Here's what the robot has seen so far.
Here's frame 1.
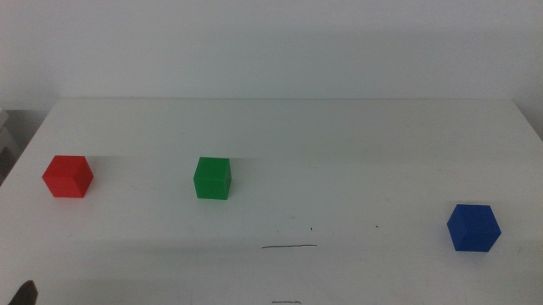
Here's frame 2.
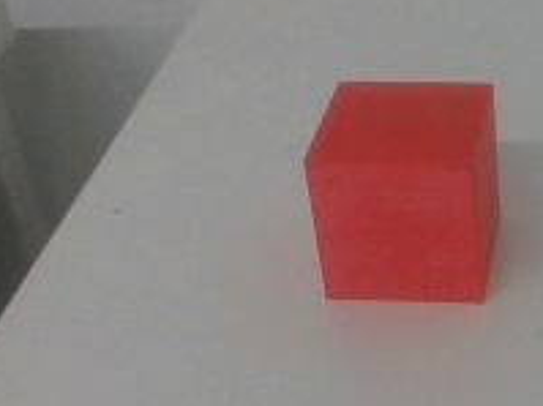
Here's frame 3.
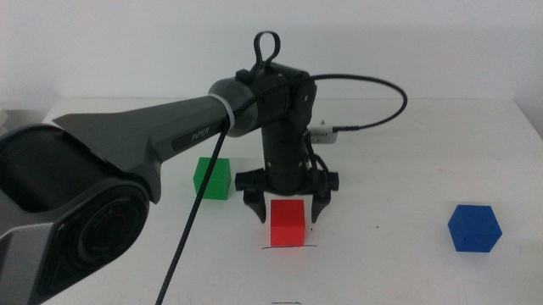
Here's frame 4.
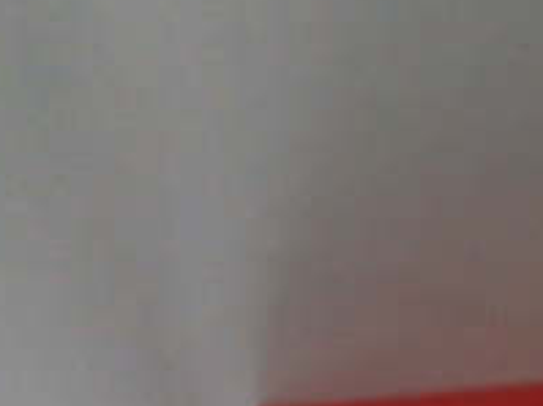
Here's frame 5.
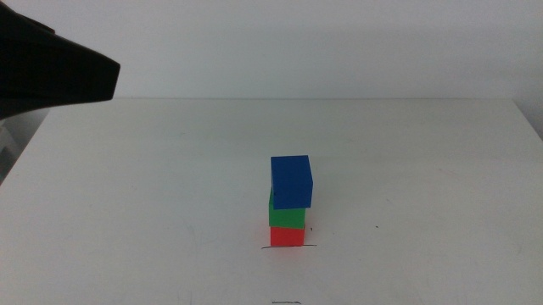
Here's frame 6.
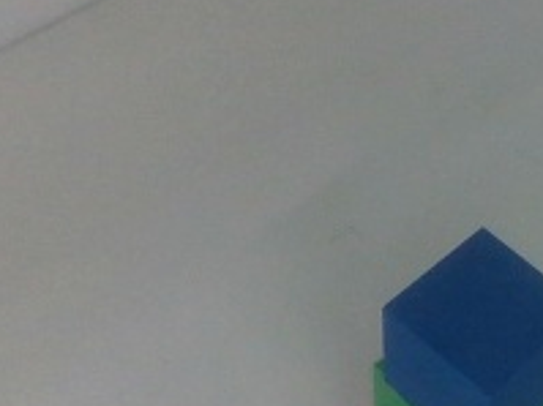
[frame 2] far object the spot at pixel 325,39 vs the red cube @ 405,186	The spot at pixel 325,39.
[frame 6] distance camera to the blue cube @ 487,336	16 in.
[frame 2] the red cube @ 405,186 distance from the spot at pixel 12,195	13 in.
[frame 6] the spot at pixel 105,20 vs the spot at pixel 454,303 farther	The spot at pixel 105,20.
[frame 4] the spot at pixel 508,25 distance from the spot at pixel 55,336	2 in.
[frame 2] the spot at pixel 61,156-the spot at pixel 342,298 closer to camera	The spot at pixel 342,298.
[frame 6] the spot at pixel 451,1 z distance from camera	29 in.
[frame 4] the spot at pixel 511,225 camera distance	5 in.
